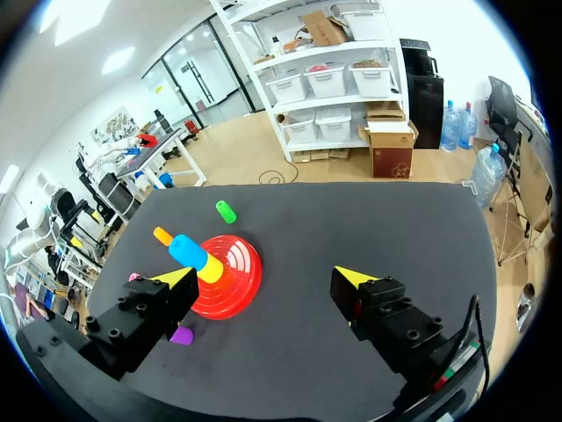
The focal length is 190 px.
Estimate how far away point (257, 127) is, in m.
2.846
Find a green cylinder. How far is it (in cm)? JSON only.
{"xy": [226, 213], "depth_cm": 40.5}
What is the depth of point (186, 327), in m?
0.275
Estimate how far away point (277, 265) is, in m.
0.308
